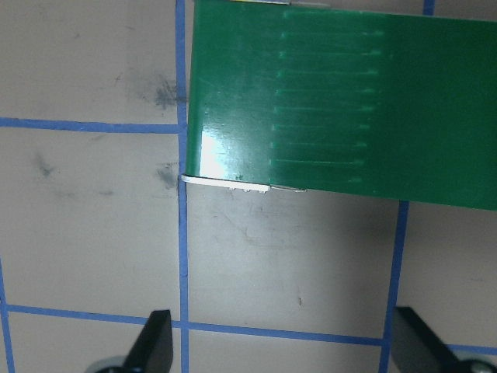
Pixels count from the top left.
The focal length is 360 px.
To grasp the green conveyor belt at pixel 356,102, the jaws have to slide right.
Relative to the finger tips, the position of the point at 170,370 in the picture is lower.
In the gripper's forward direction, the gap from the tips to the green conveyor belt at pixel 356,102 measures 15 cm.
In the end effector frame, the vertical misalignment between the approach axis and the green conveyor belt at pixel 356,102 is 11 cm up.
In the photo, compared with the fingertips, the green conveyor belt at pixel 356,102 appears higher.
